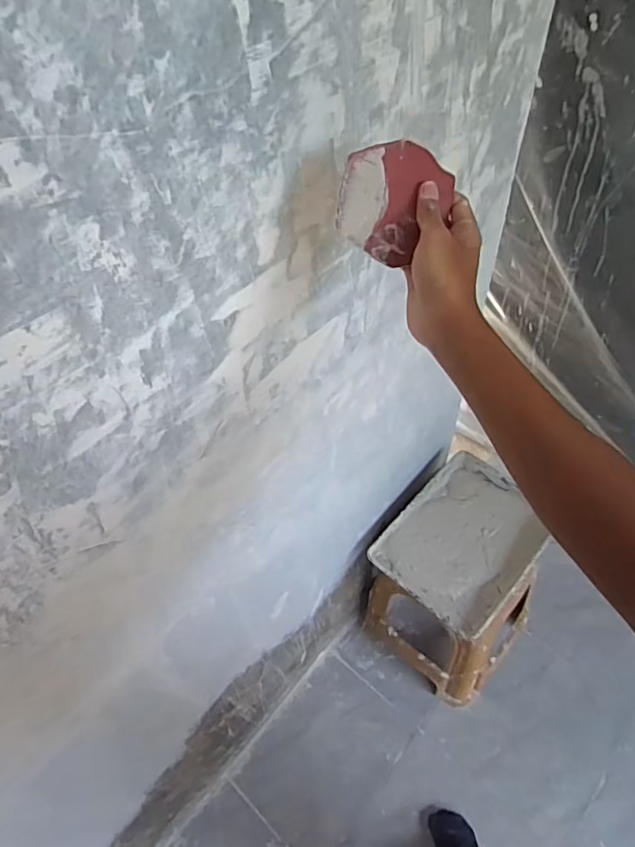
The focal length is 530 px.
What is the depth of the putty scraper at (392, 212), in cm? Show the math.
Edge pixels: (395, 141), (395, 268)
True span ≈ 10.7 cm
Span in pixels = 268 - 141 = 127 px
Distance = focal length · true span / span in pixels = 530 · 10.7 / 127 = 44.7 cm
